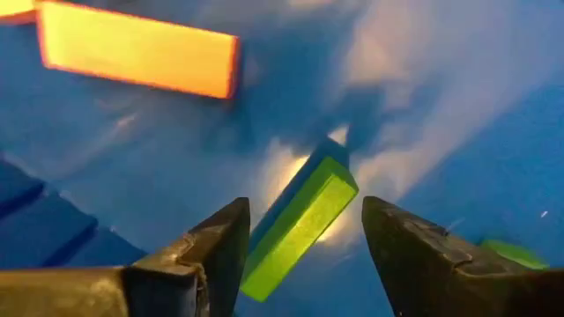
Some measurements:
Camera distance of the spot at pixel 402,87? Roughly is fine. 14 cm
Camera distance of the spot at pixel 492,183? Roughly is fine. 15 cm
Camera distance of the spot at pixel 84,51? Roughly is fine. 11 cm
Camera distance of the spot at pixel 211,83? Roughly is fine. 12 cm
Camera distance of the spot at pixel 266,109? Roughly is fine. 14 cm
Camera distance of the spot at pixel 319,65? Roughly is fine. 13 cm
